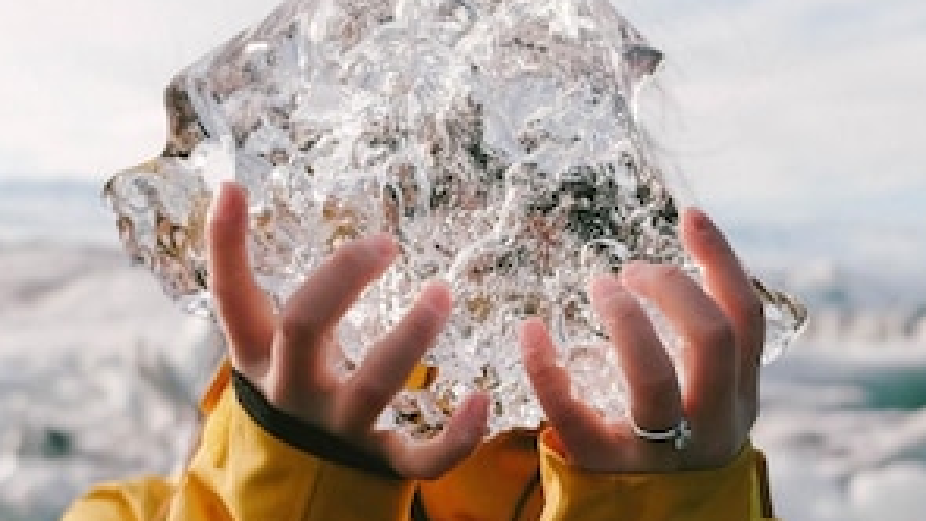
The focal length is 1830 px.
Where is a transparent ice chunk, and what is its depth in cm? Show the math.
Position in the image: (431, 145)
Edge pixels: (174, 83), (802, 309)
Size in pixels = √((802 − 174)² + (309 − 83)²) = 667 px
Physical size ≈ 27.0 cm
Distance from the camera = focal length × physical size / size in pixels = 1830 × 27.0 / 667 = 74.1 cm
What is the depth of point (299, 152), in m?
0.728
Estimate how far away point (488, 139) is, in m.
0.733
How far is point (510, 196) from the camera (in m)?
0.727
